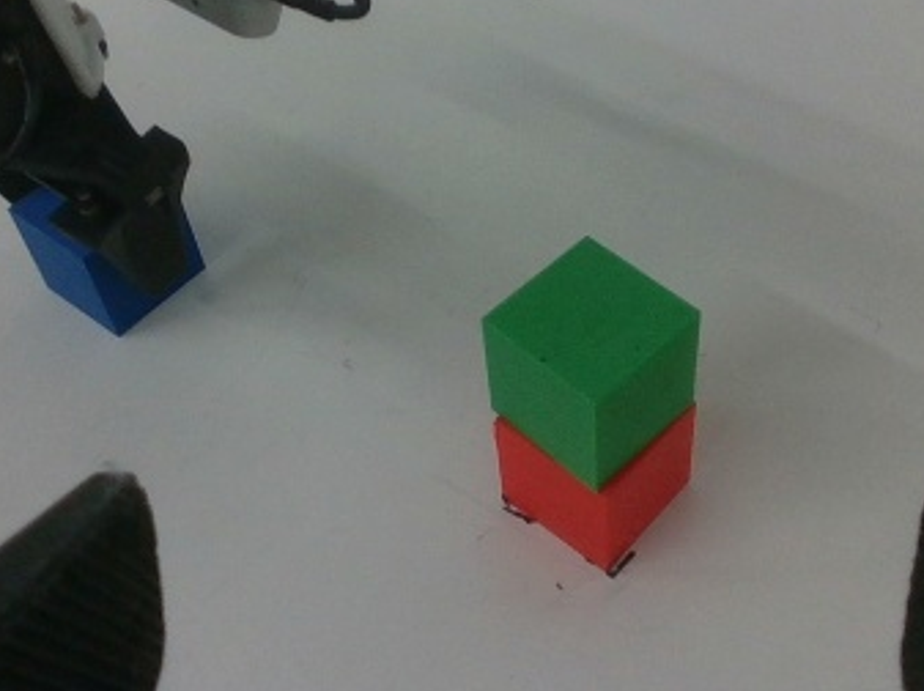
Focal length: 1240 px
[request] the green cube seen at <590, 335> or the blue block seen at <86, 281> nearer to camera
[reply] The green cube.
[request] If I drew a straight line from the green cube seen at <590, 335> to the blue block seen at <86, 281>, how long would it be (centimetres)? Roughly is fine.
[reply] Approximately 23 centimetres.
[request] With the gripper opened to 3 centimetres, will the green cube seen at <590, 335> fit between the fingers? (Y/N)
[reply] N
